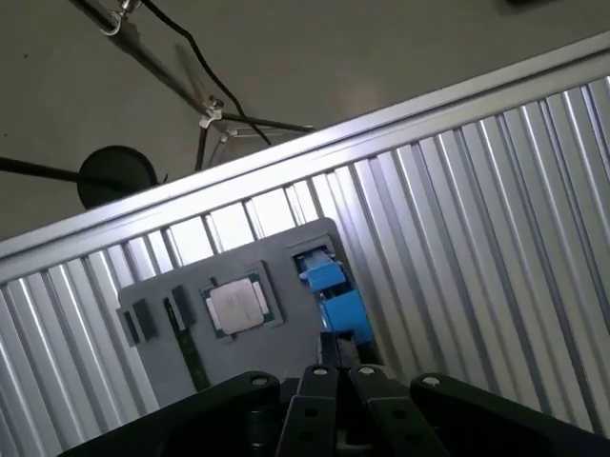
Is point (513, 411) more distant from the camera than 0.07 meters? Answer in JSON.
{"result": true}

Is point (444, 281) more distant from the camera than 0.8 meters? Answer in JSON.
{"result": false}

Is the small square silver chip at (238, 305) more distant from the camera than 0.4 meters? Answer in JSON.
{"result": false}

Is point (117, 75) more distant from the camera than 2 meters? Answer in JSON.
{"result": false}

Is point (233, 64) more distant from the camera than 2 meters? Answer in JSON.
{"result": false}

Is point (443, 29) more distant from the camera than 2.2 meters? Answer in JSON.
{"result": false}

